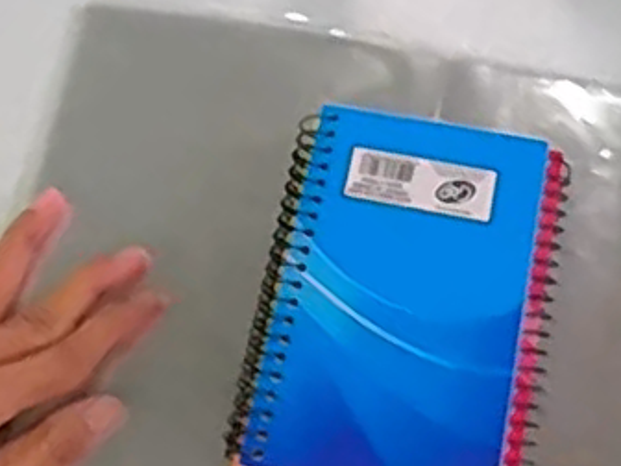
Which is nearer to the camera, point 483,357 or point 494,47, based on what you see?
point 483,357

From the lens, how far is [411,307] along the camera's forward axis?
1.155ft

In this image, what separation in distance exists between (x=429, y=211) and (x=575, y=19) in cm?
13.8

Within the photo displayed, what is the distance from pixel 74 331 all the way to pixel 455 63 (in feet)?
0.62

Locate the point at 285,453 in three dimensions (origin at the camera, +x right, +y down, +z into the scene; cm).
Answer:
(-0.8, 7.0, 33.5)

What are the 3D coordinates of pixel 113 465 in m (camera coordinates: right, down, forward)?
(-0.077, 0.091, 0.414)

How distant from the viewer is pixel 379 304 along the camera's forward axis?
0.35 meters

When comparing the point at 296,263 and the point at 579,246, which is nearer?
the point at 296,263

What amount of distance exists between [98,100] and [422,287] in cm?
17.3

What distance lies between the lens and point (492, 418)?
1.105 feet

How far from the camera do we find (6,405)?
0.36m

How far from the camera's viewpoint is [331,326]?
0.35 metres

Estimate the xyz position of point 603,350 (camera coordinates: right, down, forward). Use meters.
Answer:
(0.110, 0.044, 0.400)

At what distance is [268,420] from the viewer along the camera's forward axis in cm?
33.8

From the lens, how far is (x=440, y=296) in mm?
352

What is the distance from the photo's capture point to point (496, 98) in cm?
43.5

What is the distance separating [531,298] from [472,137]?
60 millimetres

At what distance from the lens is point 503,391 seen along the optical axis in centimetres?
33.9

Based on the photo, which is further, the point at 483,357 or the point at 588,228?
the point at 588,228

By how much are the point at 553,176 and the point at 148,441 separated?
0.613 ft

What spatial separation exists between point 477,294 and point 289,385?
69mm
